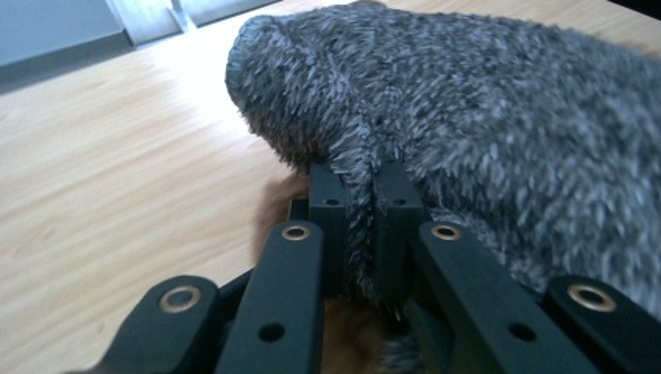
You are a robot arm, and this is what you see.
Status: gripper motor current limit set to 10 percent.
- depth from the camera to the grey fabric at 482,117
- about 5.3 inches
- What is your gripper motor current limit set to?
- 10 percent
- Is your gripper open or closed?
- Mostly closed, pinching fabric
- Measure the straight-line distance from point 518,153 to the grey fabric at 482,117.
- about 0.9 inches
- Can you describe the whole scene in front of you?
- A fluffy grey cloth-like item is bunched up on a light wood-grain surface, filling much of the upper right of the view. My dark gripper fingers, with brass-coloured rings at their joints, reach in from the bottom and hold a fold of it. At the upper left, beyond the edge of the surface, there is a grey area and something pale and shiny.
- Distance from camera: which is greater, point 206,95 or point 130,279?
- point 206,95
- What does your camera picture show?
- It shows a dark two-fingered gripper pinching a fluffy grey piece of fabric above a light wooden surface.
